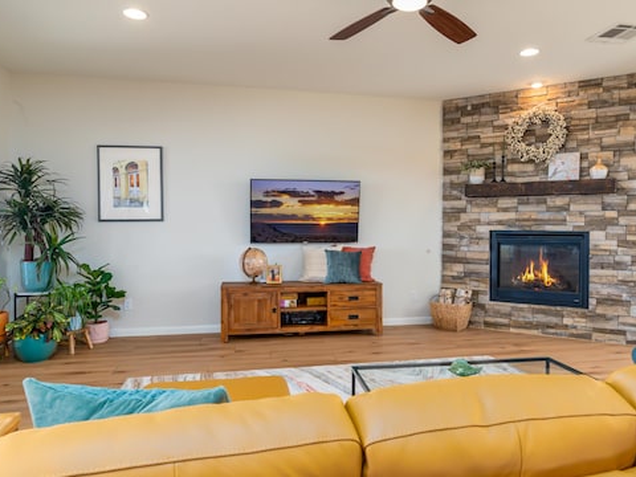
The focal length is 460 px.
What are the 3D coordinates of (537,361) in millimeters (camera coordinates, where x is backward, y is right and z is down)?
(-2780, 1370, 765)

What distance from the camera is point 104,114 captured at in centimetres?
486

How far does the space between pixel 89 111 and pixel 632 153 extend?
557cm

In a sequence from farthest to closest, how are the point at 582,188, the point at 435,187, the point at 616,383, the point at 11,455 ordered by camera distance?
the point at 435,187
the point at 582,188
the point at 616,383
the point at 11,455

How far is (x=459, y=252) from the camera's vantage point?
17.7 feet

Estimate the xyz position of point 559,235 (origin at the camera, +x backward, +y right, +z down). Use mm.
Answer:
(-4846, 2639, -36)

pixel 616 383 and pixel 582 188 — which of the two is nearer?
pixel 616 383

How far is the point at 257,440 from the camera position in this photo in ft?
2.51

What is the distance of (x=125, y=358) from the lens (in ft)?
13.6

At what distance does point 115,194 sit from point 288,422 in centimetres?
464

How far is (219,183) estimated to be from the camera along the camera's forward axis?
16.7ft

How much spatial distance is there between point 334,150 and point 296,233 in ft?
3.52

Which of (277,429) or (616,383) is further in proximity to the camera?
(616,383)

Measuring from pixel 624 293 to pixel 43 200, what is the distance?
229 inches

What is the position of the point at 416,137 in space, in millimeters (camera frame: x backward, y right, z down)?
(-5431, 1192, -1220)

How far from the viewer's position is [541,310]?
4.92 meters

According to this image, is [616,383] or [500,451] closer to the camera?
[500,451]

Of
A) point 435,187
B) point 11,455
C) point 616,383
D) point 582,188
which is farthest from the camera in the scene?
point 435,187

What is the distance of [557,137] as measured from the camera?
4.75 m

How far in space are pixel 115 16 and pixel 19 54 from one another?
1474 mm

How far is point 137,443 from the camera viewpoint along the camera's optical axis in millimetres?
741

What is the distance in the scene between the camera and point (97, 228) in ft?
16.0

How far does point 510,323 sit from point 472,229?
115cm
